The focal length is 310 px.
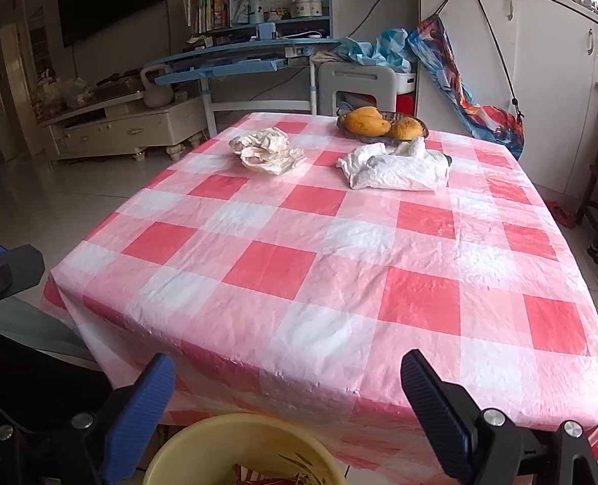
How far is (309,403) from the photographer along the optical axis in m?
0.162

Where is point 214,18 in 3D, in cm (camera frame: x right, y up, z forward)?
(-40.0, 112.6, 120.8)

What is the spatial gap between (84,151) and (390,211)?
7.342ft

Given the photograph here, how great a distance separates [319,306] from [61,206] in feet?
5.681

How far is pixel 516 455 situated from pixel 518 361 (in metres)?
0.129

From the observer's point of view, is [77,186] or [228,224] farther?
[77,186]

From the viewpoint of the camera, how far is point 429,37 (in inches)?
35.62

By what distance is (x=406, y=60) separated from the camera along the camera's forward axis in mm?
988

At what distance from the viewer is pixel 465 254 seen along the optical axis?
23.0 cm

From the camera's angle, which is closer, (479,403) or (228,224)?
(479,403)

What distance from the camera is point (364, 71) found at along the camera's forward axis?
105.3 cm

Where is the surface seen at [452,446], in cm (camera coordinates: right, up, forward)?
(4.3, -5.4, 6.3)

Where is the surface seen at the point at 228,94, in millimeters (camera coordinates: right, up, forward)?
(-377, 828, 1558)

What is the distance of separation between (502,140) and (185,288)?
125.9cm

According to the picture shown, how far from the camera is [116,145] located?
1603mm

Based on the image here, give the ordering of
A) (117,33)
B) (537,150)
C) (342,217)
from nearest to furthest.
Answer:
(342,217) < (537,150) < (117,33)

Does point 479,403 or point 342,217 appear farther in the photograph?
point 342,217

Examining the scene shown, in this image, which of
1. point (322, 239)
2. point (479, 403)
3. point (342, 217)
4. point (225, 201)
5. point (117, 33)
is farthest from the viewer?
point (117, 33)

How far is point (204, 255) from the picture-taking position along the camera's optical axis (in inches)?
9.46

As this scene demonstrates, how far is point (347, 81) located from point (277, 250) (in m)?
1.125

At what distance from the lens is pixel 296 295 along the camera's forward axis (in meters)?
0.203

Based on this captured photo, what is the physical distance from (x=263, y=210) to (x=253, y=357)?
0.159m

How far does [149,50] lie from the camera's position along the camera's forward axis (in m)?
1.534
